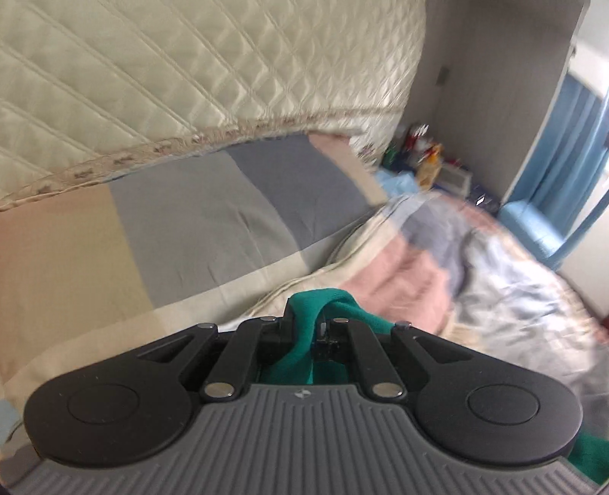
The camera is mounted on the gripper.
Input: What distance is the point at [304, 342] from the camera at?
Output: 10 cm
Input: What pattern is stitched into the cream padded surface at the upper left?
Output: A diamond quilted pattern
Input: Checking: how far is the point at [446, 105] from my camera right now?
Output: 102 cm
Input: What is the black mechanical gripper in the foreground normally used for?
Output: It is normally used for grasping and holding objects.
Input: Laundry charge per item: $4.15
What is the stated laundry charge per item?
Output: $4.15
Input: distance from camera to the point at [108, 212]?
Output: 26 cm
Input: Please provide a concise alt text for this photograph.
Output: Green fabric appears in front of a bed with multicoloured bedding.
